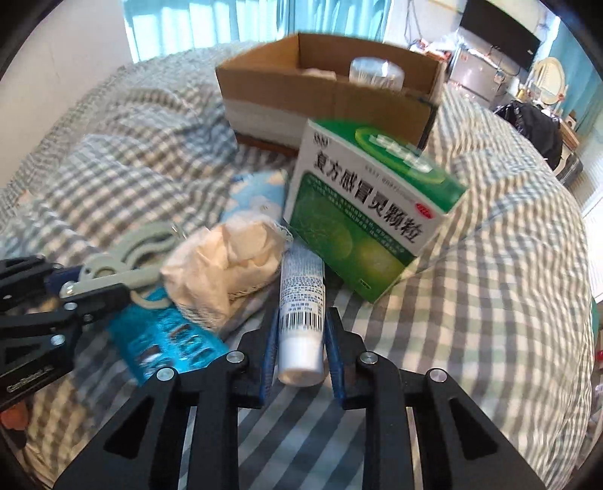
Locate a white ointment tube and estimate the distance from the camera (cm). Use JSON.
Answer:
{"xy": [301, 313], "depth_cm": 10.6}

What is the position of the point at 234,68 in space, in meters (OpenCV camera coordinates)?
(-0.064, -0.177, 0.164)

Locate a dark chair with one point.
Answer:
(534, 127)

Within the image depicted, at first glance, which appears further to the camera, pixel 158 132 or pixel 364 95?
pixel 158 132

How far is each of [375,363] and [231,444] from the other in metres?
0.05

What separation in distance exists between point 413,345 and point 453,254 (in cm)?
9.2

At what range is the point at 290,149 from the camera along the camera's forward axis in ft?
0.77

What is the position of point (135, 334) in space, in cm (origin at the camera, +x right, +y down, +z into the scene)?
(-12.3, 6.0, 13.3)

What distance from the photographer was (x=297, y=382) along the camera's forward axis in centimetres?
9.5

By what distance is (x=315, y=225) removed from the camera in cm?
14.1

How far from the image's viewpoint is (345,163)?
105 millimetres

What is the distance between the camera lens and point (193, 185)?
0.23 metres

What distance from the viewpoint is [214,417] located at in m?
0.05

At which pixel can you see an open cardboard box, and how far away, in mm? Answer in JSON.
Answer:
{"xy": [328, 94], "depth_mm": 155}

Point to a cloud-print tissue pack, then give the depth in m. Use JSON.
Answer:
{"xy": [256, 192], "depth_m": 0.190}

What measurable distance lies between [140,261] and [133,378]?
88mm

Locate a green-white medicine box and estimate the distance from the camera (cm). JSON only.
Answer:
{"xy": [372, 210], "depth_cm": 10.7}

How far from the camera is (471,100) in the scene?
0.38 m

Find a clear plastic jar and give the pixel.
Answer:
(377, 74)

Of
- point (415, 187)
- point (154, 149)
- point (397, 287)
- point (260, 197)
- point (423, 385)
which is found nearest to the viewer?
point (423, 385)

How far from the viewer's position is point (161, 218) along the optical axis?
0.19 metres

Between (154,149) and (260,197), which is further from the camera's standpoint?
(154,149)

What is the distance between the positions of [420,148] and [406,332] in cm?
14.6
